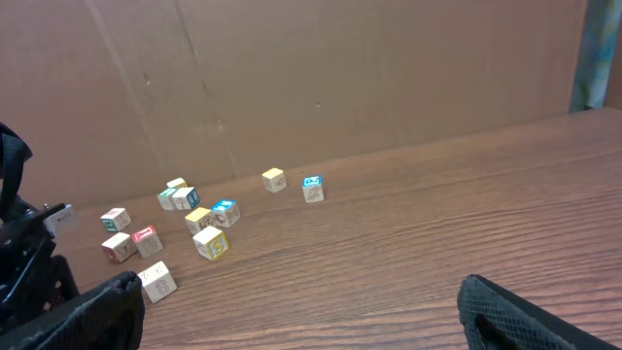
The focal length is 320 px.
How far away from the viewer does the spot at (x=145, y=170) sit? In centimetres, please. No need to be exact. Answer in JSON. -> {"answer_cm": 65}
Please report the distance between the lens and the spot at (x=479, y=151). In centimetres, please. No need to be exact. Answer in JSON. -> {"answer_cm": 53}
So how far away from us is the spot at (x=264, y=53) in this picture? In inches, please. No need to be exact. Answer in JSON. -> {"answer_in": 21}
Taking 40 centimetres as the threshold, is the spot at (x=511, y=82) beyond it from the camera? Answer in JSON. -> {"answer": true}
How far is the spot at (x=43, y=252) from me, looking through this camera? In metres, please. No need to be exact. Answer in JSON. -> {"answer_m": 0.28}
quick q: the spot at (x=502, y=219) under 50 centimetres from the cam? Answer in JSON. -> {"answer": true}
